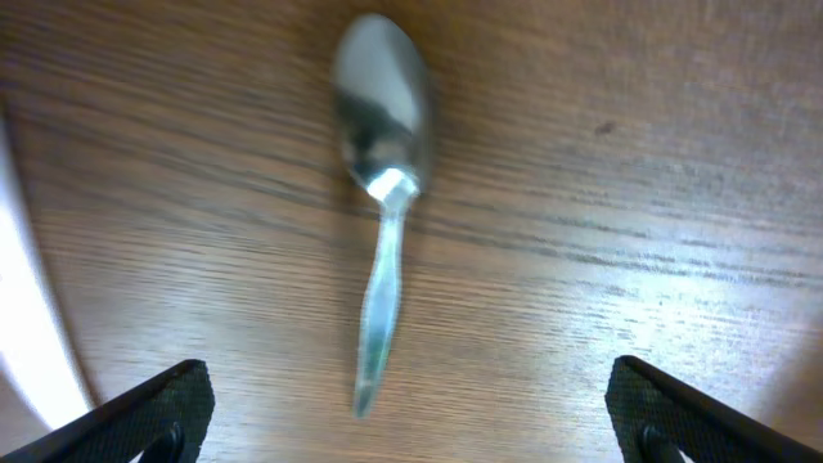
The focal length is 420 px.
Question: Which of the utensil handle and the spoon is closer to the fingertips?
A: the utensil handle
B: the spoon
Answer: A

